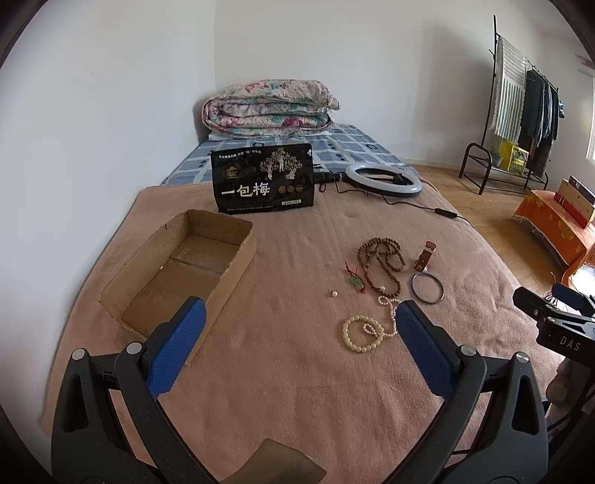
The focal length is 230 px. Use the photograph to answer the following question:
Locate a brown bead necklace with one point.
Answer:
(383, 260)

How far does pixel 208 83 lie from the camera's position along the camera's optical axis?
1.17 meters

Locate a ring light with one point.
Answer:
[383,180]

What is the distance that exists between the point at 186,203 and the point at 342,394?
1.839ft

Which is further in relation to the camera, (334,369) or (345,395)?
(334,369)

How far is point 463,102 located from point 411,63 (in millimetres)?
675

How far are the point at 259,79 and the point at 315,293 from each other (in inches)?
62.09

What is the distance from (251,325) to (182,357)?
0.773 feet

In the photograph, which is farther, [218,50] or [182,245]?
[218,50]

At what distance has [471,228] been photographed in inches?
20.11

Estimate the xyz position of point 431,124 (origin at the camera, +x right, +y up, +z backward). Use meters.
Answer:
(1.185, 0.984, -1.617)

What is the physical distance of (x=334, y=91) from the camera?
145.2cm

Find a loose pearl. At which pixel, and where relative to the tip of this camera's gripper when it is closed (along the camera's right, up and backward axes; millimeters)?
(333, 293), offset (55, -57, -218)

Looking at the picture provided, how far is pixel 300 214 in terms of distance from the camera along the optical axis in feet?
1.75

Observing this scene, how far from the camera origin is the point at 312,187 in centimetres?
53.5

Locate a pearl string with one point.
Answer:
(392, 308)

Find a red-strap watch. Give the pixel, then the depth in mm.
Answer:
(425, 256), 360 mm

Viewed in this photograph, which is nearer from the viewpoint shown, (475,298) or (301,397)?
(301,397)

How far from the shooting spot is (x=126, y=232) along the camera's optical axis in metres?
0.46

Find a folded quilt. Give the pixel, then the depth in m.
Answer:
(268, 108), 1.080 m

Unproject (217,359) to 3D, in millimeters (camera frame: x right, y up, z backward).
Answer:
(-108, -164, -257)

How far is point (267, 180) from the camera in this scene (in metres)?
0.52

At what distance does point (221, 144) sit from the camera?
3.531ft
